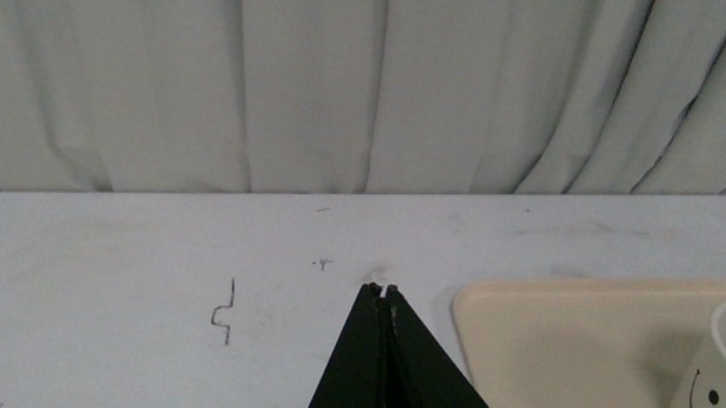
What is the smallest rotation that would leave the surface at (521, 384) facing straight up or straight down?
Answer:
0°
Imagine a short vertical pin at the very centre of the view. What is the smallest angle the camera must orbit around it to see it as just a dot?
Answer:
57°
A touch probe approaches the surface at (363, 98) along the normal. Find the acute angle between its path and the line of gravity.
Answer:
79°
